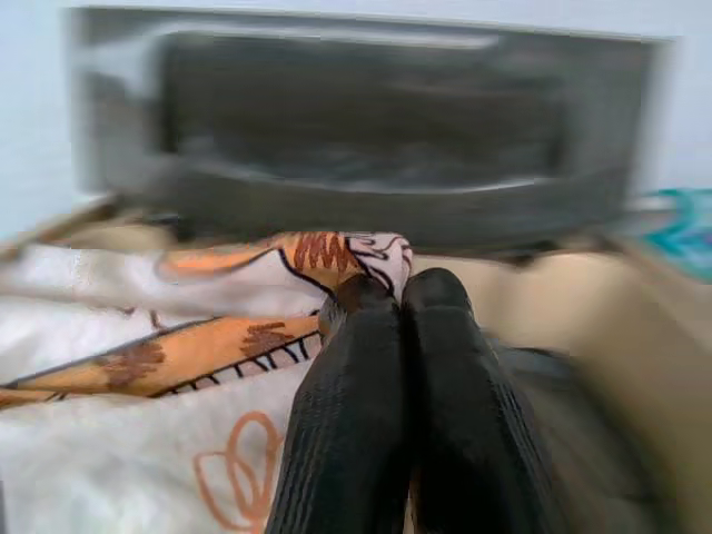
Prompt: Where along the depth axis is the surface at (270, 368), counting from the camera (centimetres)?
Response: 9.7 centimetres

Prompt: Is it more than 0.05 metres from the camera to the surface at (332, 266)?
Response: Yep

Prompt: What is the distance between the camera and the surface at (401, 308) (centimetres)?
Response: 8.5 centimetres

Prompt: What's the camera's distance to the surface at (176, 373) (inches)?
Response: 3.9 inches

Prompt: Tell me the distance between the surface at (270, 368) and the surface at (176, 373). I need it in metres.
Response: 0.021 metres

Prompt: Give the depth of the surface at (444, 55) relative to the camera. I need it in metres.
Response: 0.351 metres

